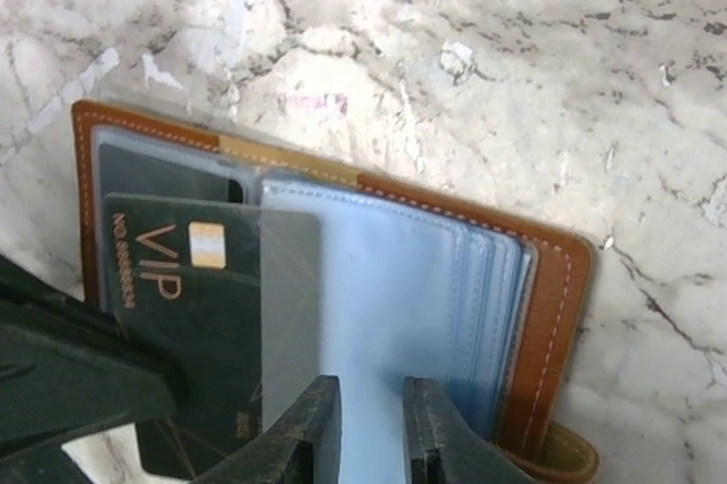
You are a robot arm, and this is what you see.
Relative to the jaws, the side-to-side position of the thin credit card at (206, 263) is 4 cm to the left.
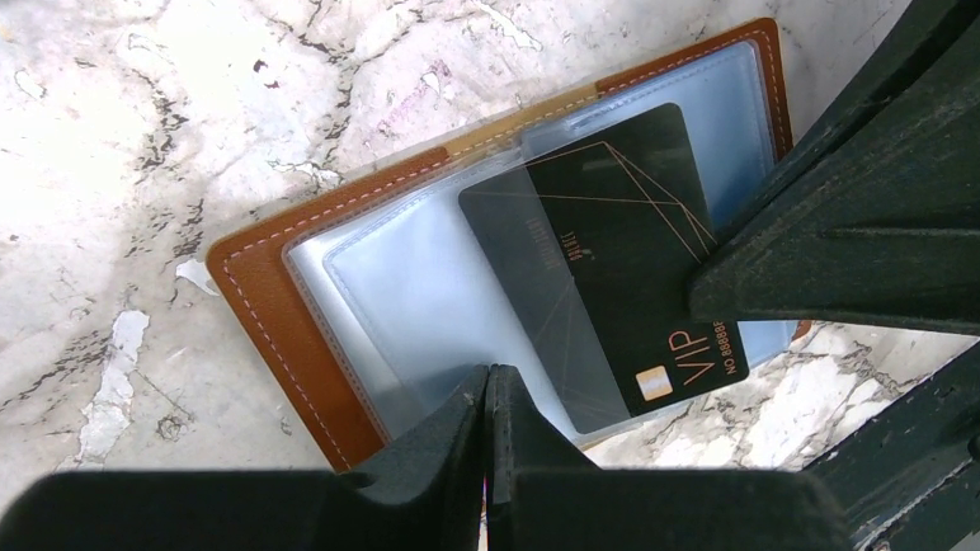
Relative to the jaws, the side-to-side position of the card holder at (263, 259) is 5 cm to the left.
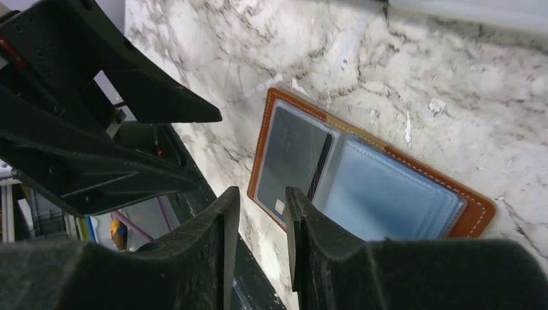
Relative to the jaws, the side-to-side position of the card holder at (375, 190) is 6 cm to the right.
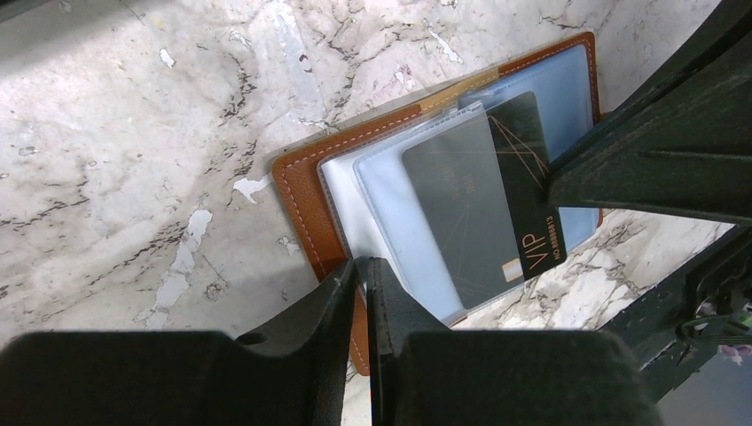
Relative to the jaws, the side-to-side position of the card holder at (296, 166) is 2 cm to the left.
